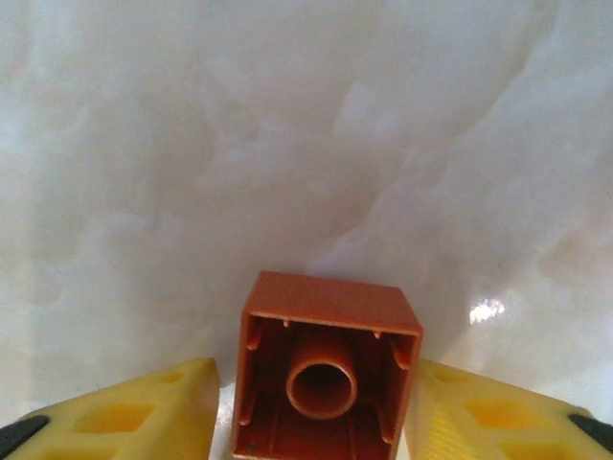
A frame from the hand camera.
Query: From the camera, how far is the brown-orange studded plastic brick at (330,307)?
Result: 7.0 cm
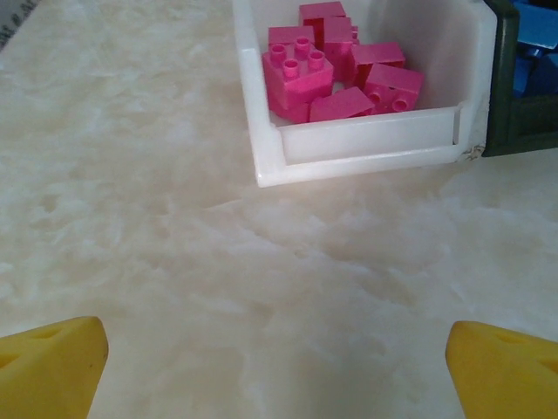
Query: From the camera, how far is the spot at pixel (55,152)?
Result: 23.0 cm
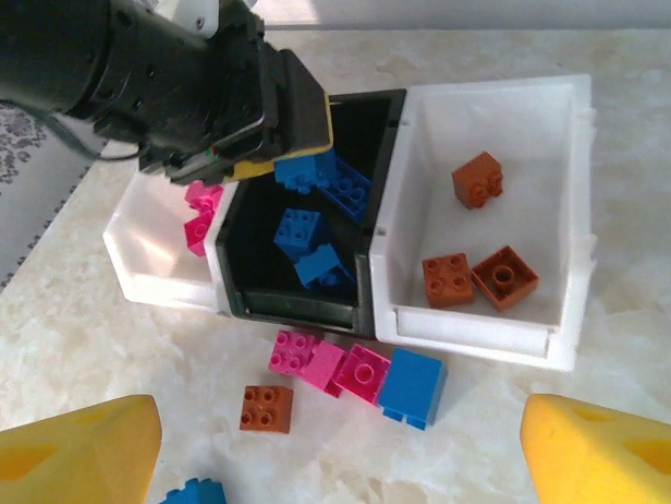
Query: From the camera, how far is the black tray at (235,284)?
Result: 32.7 cm
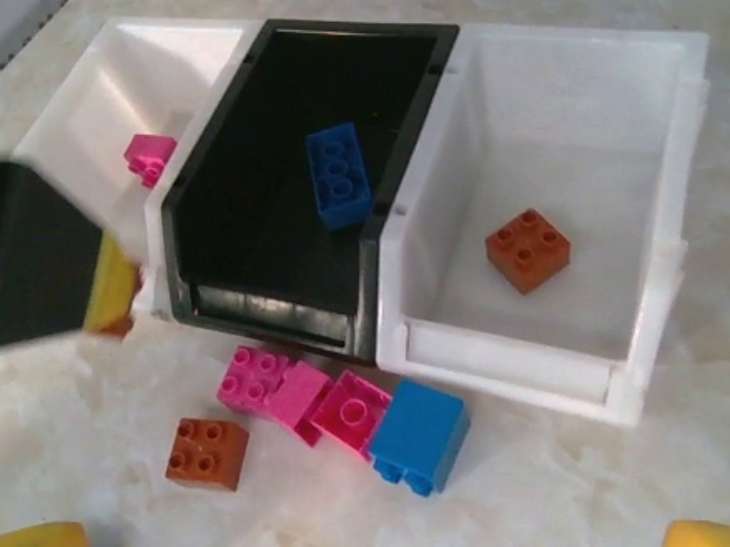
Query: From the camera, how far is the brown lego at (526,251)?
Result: 33.3 cm
